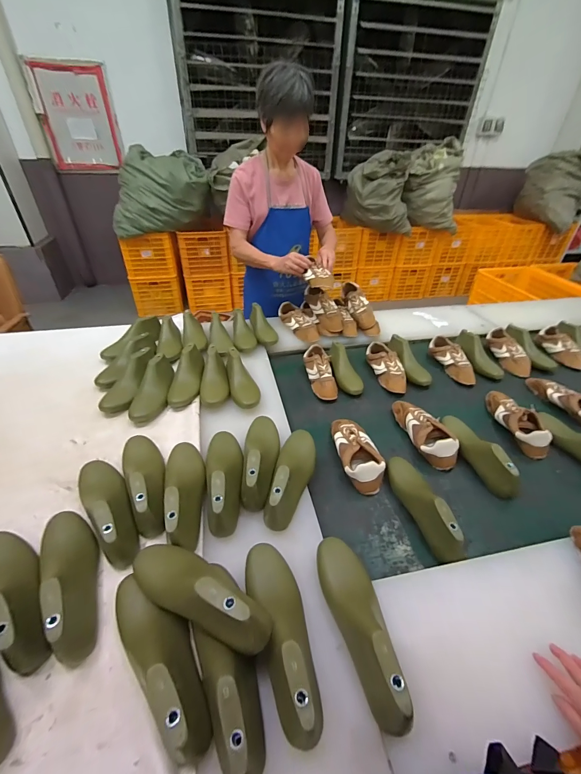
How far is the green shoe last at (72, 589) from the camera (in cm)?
54.9
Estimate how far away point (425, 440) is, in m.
0.883
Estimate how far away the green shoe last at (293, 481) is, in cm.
72.7
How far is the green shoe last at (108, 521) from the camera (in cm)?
65.5
